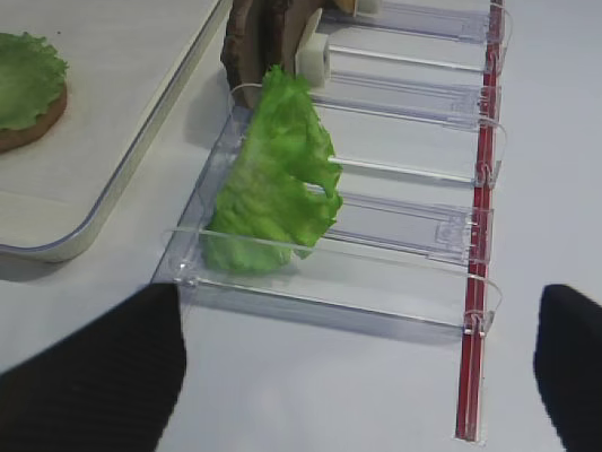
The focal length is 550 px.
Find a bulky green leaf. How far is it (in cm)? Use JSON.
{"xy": [273, 175], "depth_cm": 29.0}
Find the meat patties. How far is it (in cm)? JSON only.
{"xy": [247, 34], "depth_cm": 33.3}
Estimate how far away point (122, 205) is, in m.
0.35
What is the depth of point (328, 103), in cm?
41.2
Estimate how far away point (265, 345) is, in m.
0.30
